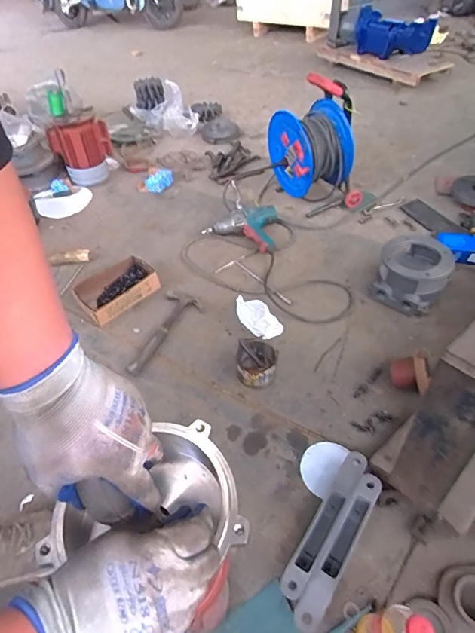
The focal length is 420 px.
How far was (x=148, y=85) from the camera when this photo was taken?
2.098 m

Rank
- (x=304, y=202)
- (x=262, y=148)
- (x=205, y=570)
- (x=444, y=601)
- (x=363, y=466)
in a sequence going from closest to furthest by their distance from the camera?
1. (x=205, y=570)
2. (x=444, y=601)
3. (x=363, y=466)
4. (x=304, y=202)
5. (x=262, y=148)

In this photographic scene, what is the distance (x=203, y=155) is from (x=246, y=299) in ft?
3.262

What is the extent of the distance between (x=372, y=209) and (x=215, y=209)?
603 millimetres

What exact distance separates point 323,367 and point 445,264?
0.467 m

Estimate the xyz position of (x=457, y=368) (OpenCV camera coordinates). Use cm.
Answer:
(30.8, 7.3, 59.5)

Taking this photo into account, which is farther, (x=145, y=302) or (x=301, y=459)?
(x=145, y=302)

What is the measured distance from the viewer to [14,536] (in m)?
0.798

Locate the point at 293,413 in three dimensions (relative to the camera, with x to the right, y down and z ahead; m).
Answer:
(0.137, 0.237, 1.037)

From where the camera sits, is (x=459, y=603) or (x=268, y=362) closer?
(x=459, y=603)

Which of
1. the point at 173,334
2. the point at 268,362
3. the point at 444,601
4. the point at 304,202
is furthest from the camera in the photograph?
the point at 304,202

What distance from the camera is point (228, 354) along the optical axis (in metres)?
1.170

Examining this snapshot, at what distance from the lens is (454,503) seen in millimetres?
870

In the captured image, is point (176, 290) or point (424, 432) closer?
point (424, 432)

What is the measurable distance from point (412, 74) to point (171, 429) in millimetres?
2518

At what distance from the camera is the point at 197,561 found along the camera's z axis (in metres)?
0.336

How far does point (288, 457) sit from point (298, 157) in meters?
1.023

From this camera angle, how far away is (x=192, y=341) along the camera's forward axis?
1.211 meters

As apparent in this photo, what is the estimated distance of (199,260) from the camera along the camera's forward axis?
1.439 meters

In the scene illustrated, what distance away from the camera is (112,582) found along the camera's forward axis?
1.017 feet

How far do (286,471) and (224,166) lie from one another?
1.383m

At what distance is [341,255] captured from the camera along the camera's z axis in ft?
4.662

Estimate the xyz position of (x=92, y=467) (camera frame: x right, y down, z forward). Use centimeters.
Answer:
(-11.4, 11.9, 33.3)
